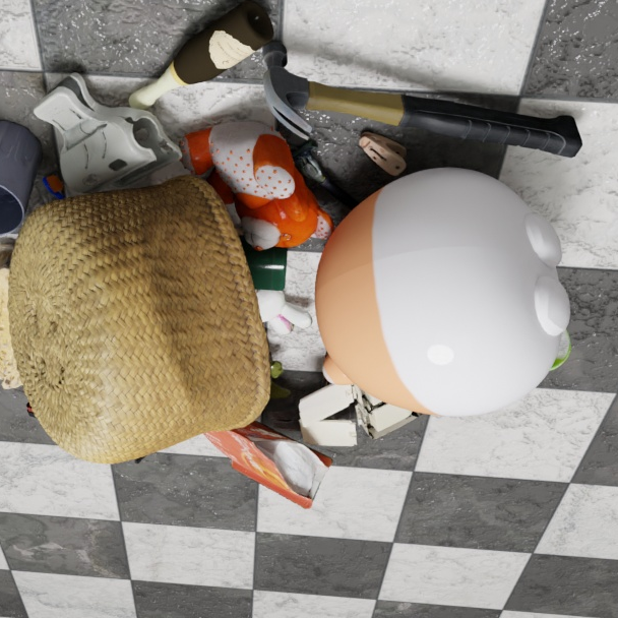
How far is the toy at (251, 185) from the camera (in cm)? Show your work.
Edges: (218, 123), (292, 248)
Actual size ≈ 15.9 cm
Apparent size = √((292 − 218)² + (248 − 123)²) = 145 px
Focal length ≈ 930 px
Depth = focal length × actual size / apparent size = 930 × 15.9 / 145 = 102.0 cm
